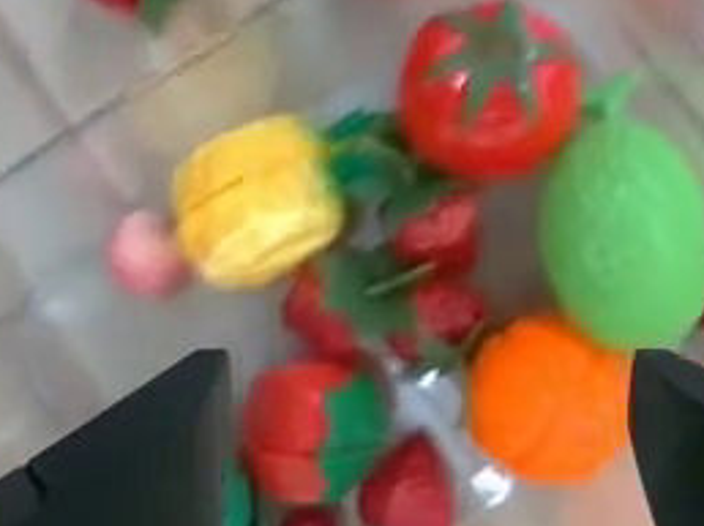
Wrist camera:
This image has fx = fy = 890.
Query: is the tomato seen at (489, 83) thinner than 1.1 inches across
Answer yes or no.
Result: No.
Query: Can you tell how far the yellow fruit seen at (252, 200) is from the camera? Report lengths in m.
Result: 0.266 meters.
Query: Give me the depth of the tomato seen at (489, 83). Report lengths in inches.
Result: 9.8 inches.
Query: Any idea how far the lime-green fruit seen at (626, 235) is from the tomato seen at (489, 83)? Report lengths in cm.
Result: 5.7 centimeters.
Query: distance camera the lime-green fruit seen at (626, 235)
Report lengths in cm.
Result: 24.9 centimeters.
